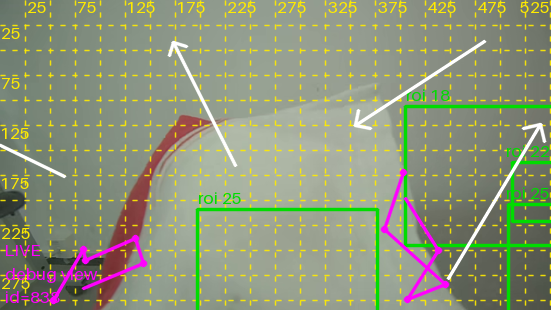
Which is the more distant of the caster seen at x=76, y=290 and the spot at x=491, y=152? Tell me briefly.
The caster seen at x=76, y=290 is more distant.
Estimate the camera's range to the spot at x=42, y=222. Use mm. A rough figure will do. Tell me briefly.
805 millimeters or so.
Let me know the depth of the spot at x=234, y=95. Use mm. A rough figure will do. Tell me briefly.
Approximately 584 millimeters.
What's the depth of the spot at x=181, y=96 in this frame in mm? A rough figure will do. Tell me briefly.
Somewhere near 597 millimeters.
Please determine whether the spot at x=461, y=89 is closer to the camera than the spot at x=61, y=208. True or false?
true
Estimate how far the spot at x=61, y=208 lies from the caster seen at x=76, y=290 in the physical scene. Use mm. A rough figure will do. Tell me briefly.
My estimate is 310 millimeters.
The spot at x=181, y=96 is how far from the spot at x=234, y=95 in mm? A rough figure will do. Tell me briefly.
Straight line: 158 millimeters.
